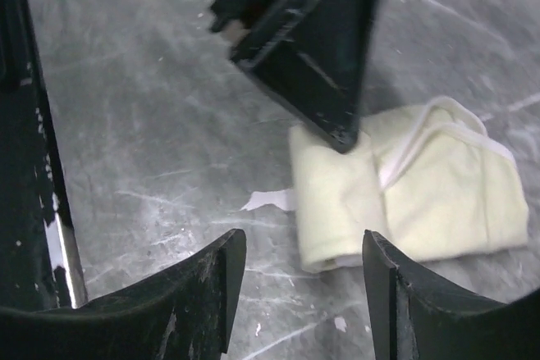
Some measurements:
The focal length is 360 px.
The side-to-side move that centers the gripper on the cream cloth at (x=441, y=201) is 0.08 meters to the right.
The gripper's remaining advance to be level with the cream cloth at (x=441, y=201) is 0.05 meters.
